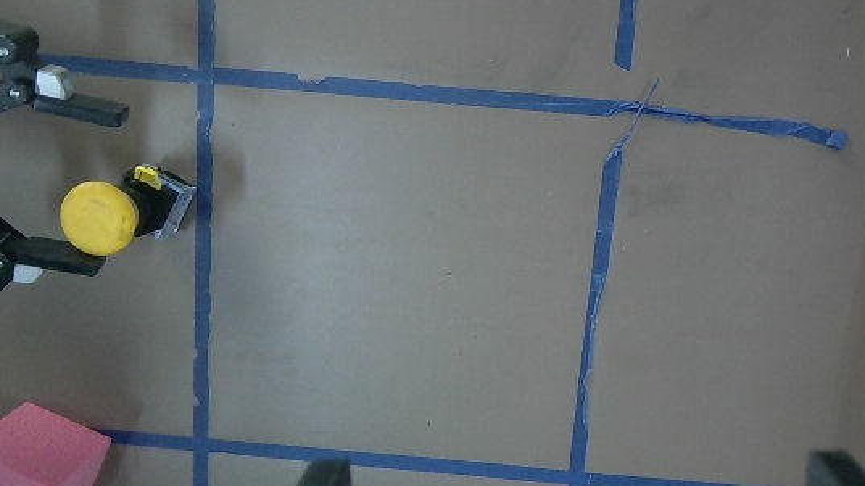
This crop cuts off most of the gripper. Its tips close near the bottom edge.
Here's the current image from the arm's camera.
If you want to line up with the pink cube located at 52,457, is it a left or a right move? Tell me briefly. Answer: Left, no doubt.
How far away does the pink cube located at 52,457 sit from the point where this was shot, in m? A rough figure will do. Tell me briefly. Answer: The pink cube located at 52,457 sits about 0.45 m away.
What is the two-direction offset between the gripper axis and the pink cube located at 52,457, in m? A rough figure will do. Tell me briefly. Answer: Go 0.29 m to the left and 0.12 m down.
